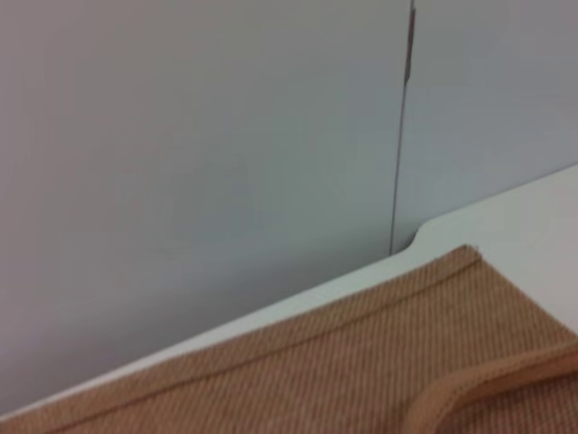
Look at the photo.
Operator: Tell me the depth offset from the spot at pixel (193, 410) to the spot at pixel (380, 323).
Robot: 5.4 centimeters
Operator: Tell me the depth offset from the spot at pixel (529, 300) to the spot at pixel (547, 235).
Robot: 8.4 centimeters
Operator: Tell me the depth offset from the spot at pixel (383, 325) to the spot at pixel (570, 138).
Robot: 23.8 centimeters
Operator: Estimate the true distance between the strap at (487, 384) and the spot at pixel (193, 410).
Robot: 13.0 centimeters
